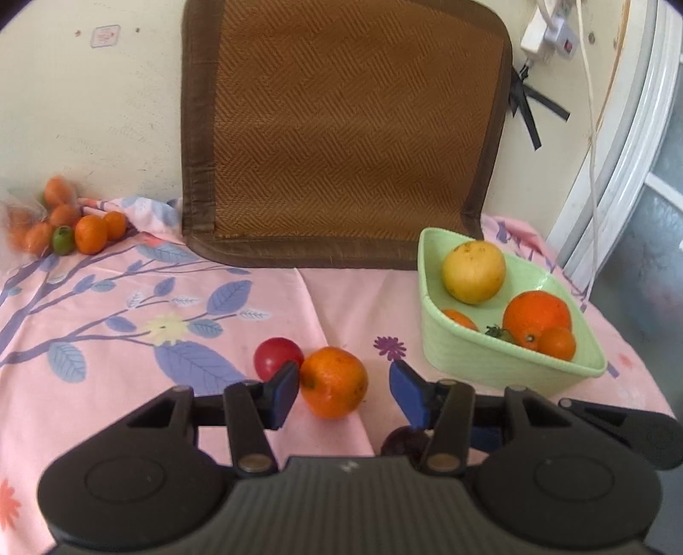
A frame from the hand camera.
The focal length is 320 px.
### what's the real distance the pink cloth at pixel [100, 332] to the green basket at pixel [470, 355]
roughly 254 millimetres

### which one closer to camera, the orange at pixel [333, 376] or the green basket?
That would be the orange.

### How wide is the orange at pixel [333, 376], for grasping purposes?
It's about 36 millimetres across.

